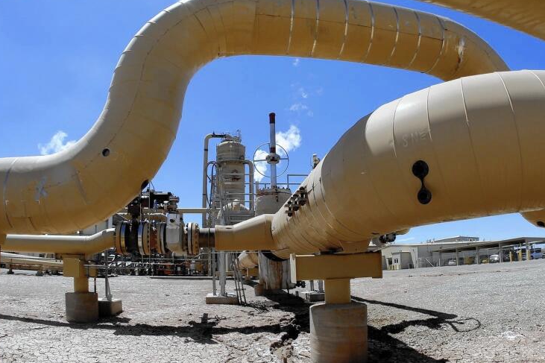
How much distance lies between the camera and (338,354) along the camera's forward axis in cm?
596

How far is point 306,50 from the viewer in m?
6.21

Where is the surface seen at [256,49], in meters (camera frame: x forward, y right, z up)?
(6.32, -0.22, 1.81)

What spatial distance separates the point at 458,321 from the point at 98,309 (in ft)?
26.6

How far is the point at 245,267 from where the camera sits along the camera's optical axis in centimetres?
1753

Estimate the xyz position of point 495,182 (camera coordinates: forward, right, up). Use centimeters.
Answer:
(336, 171, -1)

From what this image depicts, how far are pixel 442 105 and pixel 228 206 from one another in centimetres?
1615

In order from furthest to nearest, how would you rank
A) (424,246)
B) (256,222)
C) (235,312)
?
1. (424,246)
2. (235,312)
3. (256,222)

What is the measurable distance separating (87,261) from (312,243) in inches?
285

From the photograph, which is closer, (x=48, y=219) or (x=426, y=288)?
(x=48, y=219)

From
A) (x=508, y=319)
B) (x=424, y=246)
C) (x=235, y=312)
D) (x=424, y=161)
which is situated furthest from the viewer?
(x=424, y=246)

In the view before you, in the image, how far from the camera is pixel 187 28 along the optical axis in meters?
6.01

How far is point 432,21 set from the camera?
620cm

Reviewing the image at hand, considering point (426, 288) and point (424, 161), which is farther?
point (426, 288)

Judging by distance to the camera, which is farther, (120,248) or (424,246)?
(424,246)

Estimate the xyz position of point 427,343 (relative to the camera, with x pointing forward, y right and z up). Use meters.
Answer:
(7.09, 2.54, -2.65)

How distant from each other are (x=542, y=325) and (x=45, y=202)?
25.7 ft

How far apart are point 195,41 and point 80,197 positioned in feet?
8.11

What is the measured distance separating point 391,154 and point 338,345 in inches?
130

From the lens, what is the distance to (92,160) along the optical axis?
18.3ft

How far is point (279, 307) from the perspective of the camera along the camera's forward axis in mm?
12727

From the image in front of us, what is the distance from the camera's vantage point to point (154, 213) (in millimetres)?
9594

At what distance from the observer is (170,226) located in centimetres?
858
